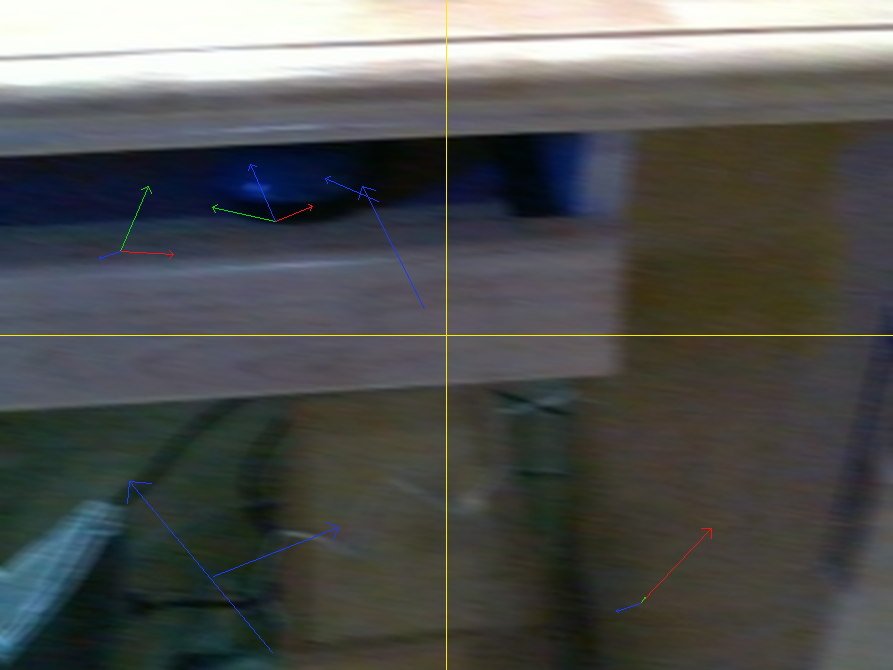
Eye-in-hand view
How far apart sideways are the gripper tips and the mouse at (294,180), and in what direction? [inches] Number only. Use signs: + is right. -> -2.1
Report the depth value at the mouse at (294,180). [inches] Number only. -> 11.5
